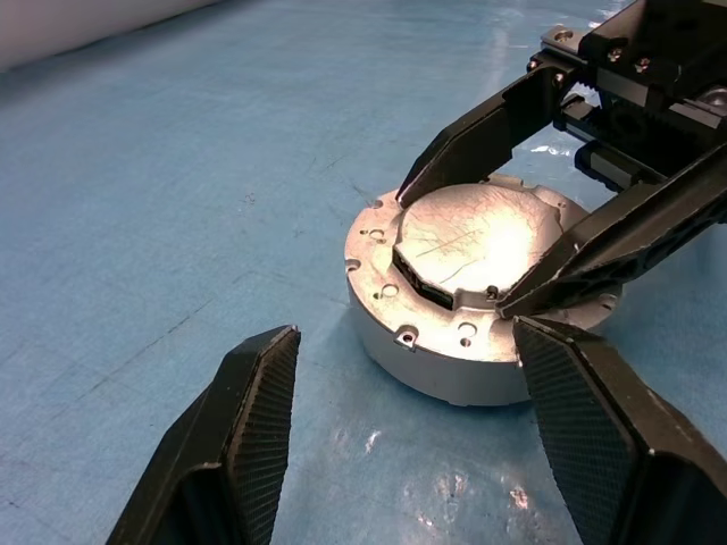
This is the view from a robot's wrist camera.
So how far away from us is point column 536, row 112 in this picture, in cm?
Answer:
16.3 cm
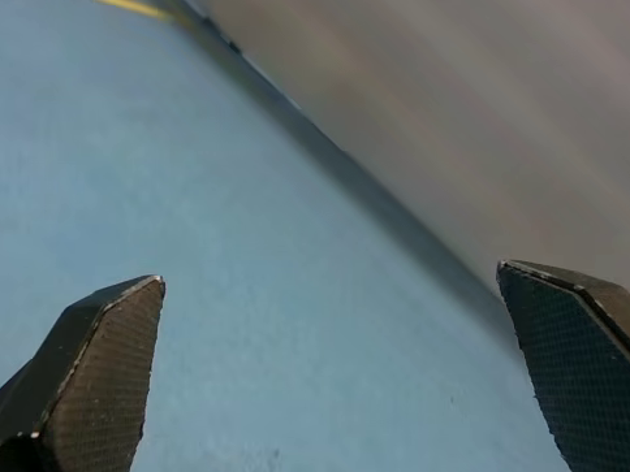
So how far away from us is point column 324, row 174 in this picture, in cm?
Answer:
54.8 cm
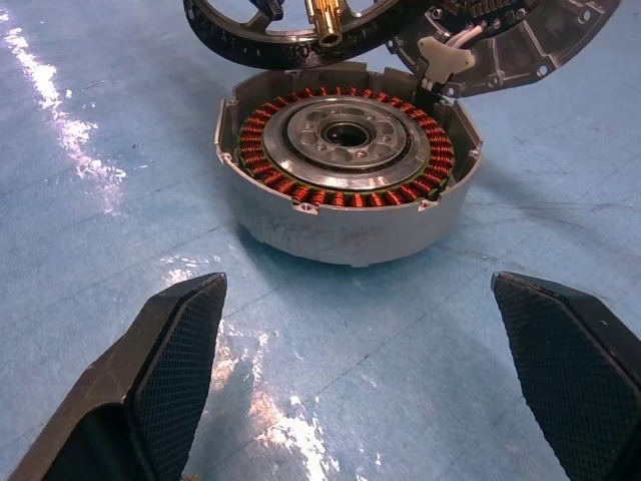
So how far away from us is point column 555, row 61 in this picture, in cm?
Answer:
12.6 cm
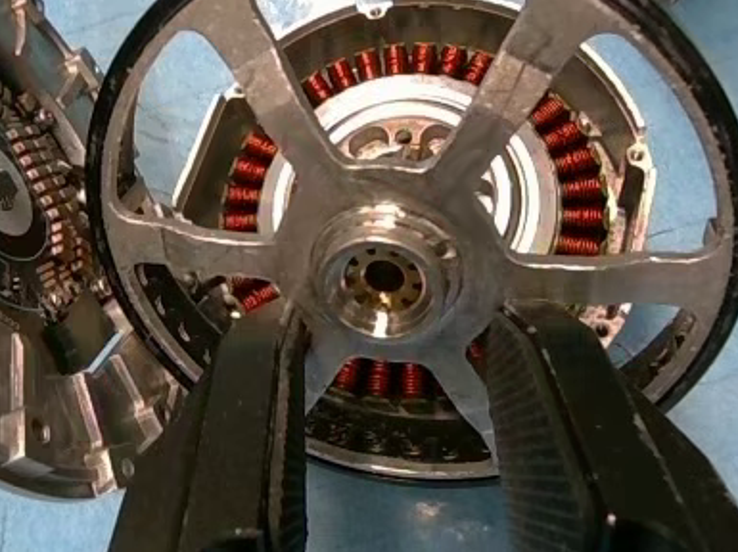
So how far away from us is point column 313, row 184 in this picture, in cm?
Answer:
9.1 cm
